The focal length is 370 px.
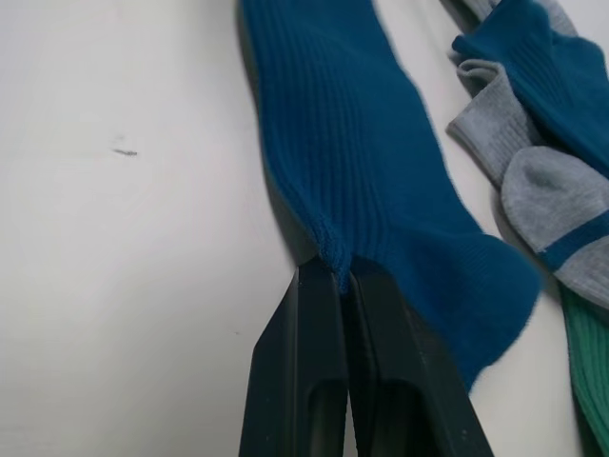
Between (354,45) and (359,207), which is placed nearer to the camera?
(359,207)

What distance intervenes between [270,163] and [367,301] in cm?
6.0

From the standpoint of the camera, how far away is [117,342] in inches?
3.19

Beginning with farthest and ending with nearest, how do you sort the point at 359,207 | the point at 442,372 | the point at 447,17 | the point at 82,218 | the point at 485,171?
the point at 447,17, the point at 485,171, the point at 359,207, the point at 82,218, the point at 442,372

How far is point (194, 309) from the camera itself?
90 millimetres

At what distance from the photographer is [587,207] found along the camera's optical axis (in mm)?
144

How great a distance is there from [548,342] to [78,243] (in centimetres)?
15.7

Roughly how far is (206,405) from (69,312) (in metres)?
0.036

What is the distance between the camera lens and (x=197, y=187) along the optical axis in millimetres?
103

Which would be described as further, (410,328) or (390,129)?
(390,129)

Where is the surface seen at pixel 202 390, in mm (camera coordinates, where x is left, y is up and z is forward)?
(23, -37, 84)

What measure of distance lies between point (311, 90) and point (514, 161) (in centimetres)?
9.9

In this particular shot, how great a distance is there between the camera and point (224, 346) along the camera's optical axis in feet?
0.294

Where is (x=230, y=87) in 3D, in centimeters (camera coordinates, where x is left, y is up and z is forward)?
(2.4, 4.6, 12.1)

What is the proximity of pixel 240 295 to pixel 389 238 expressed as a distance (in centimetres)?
4.9

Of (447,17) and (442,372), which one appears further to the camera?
(447,17)

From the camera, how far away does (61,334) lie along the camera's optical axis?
0.254ft

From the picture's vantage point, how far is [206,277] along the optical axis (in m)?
0.095

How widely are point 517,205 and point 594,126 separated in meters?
0.081

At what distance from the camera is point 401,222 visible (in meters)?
0.120

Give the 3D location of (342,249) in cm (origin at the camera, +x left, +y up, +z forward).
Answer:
(-1.0, -0.6, 10.1)

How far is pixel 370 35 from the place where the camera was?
16.7cm

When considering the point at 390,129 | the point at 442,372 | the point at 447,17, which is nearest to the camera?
the point at 442,372
